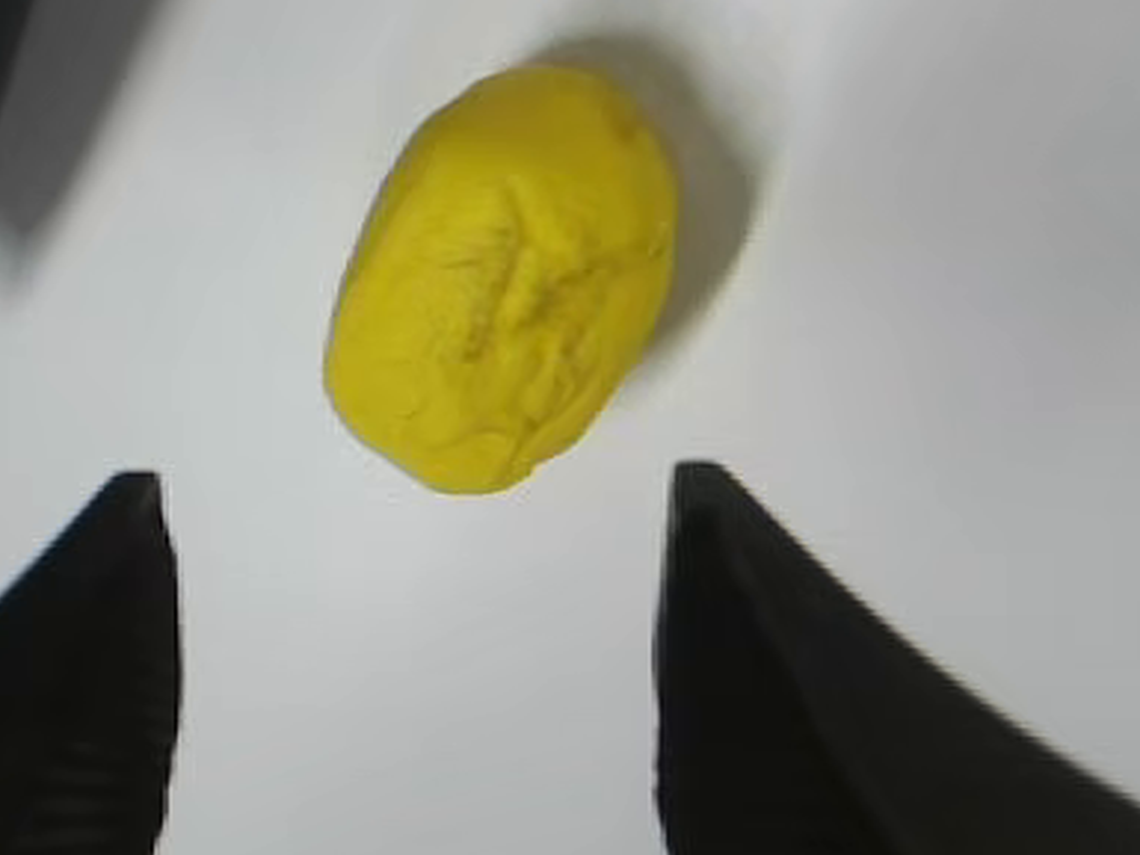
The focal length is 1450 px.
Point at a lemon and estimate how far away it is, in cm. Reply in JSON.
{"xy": [501, 279], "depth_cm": 19.6}
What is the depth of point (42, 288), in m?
0.287
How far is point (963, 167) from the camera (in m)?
0.207
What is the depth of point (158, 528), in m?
0.108
